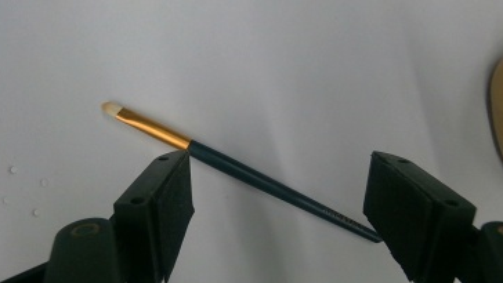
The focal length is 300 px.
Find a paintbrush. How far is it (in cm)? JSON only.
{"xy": [239, 169], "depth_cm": 14.3}
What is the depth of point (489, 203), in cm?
16.0
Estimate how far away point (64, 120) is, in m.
0.14
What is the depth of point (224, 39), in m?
0.14
